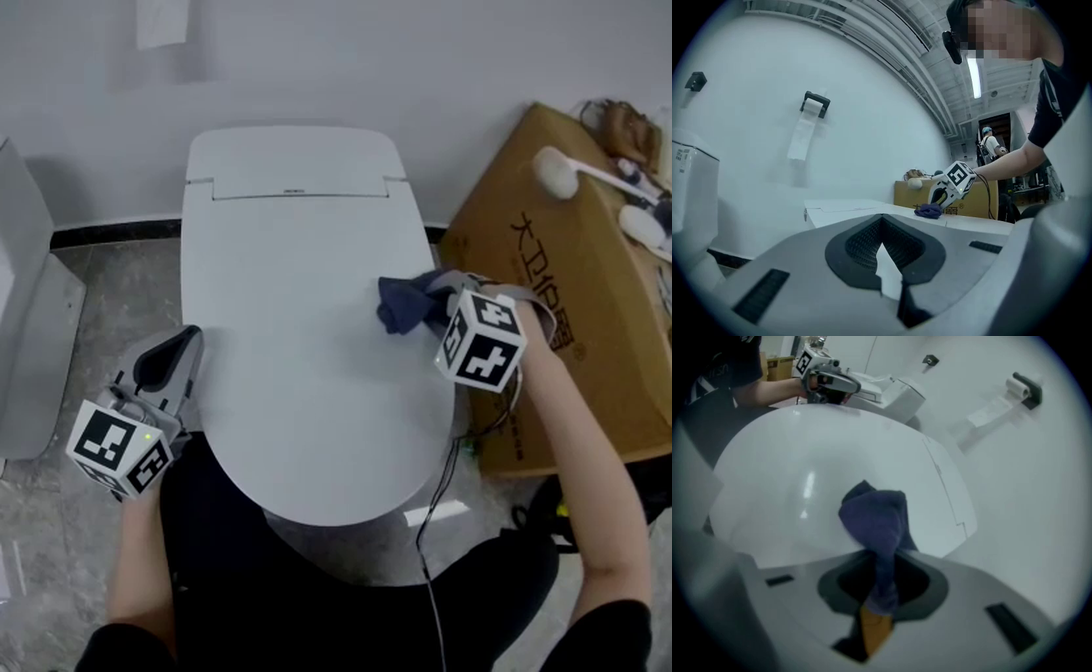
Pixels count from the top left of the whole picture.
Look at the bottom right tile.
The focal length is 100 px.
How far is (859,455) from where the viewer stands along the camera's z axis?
158 millimetres

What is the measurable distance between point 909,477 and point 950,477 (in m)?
0.202

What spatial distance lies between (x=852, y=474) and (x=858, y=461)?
0.027 m

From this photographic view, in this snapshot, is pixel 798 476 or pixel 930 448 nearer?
pixel 798 476

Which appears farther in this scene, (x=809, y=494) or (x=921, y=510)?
(x=921, y=510)

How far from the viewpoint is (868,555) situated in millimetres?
87

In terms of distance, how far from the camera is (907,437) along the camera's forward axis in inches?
10.19

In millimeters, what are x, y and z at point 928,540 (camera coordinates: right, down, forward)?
(79, 69, 159)

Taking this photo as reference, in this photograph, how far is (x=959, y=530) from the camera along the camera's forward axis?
0.707 feet

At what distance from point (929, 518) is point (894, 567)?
12.2 cm

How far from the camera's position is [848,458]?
0.147 meters

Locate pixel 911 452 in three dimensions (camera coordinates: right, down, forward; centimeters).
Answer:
(7.1, -12.6, 23.4)

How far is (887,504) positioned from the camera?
4.41 inches

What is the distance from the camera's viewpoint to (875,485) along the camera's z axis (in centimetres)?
15.1

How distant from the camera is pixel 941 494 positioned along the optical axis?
22.5cm

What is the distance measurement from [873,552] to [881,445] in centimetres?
19.6

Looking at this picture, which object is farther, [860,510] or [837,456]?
[837,456]

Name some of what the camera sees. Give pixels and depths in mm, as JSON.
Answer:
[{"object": "cloth", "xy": [875, 527], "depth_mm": 103}, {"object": "lid", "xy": [803, 473], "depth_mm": 108}]
